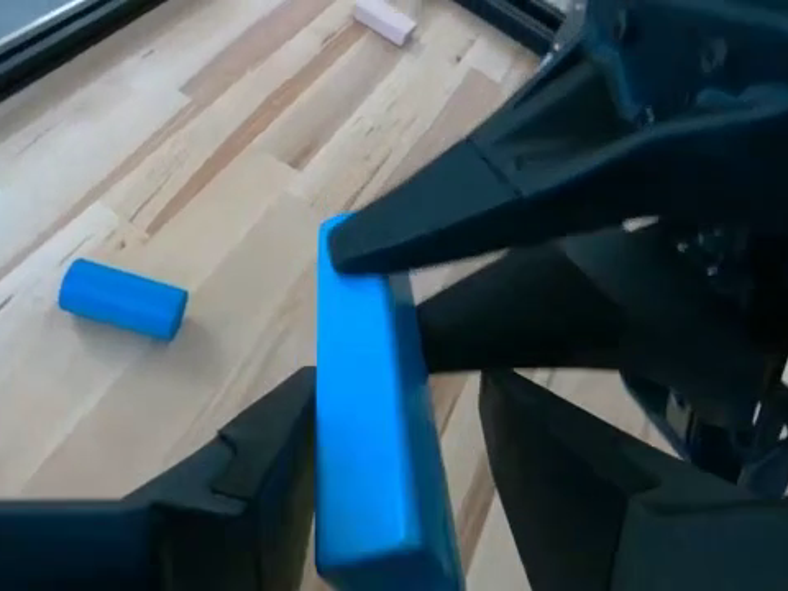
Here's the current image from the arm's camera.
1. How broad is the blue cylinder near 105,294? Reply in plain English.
Side to side, the width of the blue cylinder near 105,294 is about 1.2 inches.
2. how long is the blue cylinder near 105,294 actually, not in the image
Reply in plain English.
The overall length of the blue cylinder near 105,294 works out to 2.5 inches.
